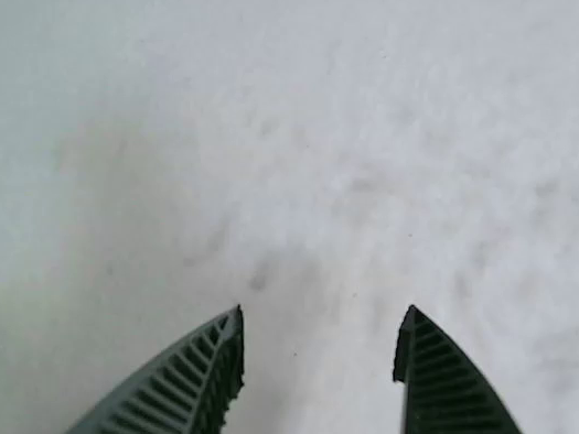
Q: At what distance from the camera does the spot at (342, 285) appear? Round it.
A: About 0.16 m.
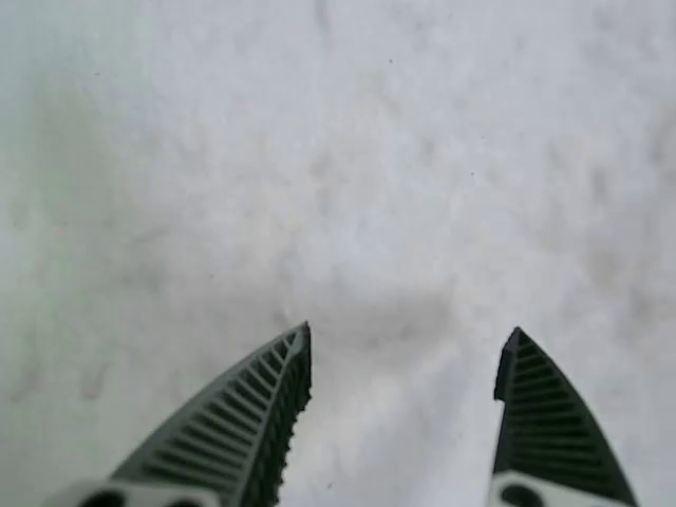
Q: At what distance from the camera does the spot at (112, 364) appear? Round it.
A: About 0.14 m.
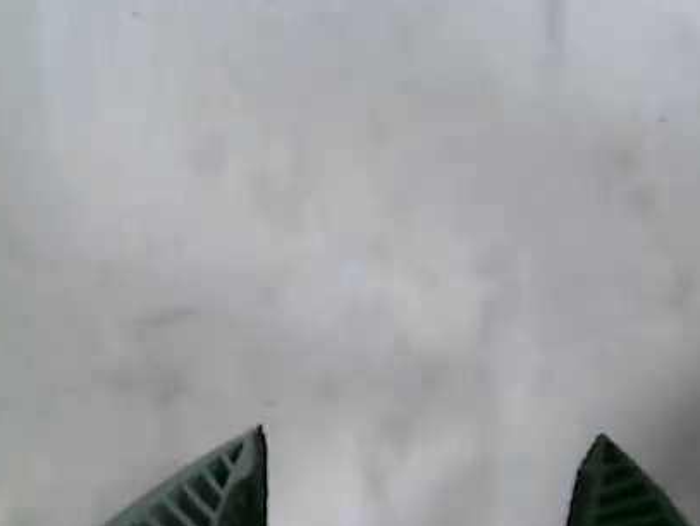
Q: At what distance from the camera does the spot at (40, 210) appear? Round it.
A: About 0.13 m.
